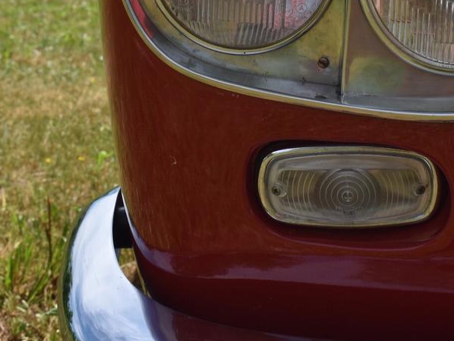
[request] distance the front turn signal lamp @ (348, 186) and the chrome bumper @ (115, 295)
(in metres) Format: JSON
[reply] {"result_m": 0.197}
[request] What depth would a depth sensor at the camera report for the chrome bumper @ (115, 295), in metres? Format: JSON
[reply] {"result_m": 0.962}
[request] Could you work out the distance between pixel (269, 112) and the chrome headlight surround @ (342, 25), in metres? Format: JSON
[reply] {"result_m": 0.078}
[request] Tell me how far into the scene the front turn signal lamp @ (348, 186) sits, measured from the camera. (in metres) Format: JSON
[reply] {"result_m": 0.907}
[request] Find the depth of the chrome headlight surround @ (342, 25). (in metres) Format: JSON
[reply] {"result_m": 0.900}
